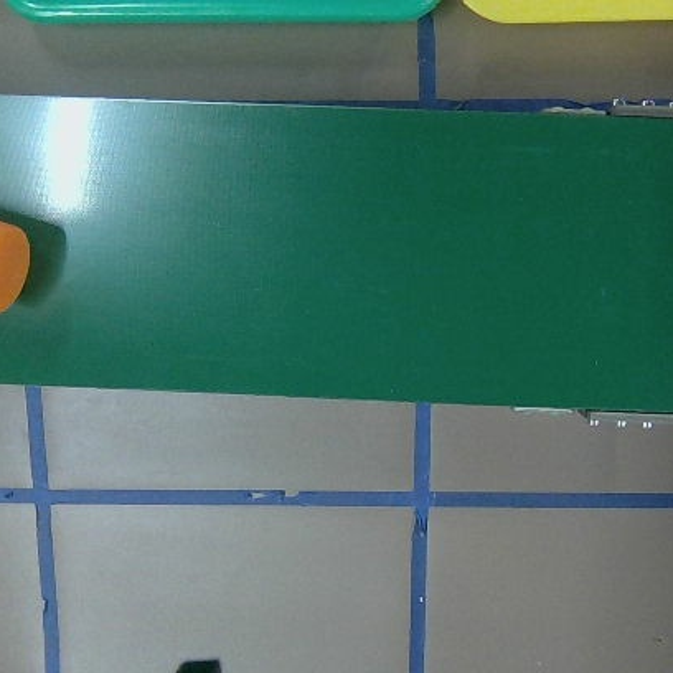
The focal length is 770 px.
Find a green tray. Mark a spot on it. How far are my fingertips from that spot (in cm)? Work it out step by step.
Where the fingertips would meet: at (450, 672), depth: about 16.0 cm
Green tray: at (520, 259), depth: about 39.7 cm
Ahead = object depth - fingertip depth = 39.7 - 16.0 = 23.7 cm
Right of the fingertips: about 5.3 cm
Down from the fingertips: about -12.8 cm
Straight-line distance = sqrt(ahead^2 + right^2 + down^2) = sqrt(23.7^2 + 5.3^2 + (-12.8)^2) = 27.5 cm
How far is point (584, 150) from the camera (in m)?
0.387
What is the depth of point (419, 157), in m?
0.389
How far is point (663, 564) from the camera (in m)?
0.496
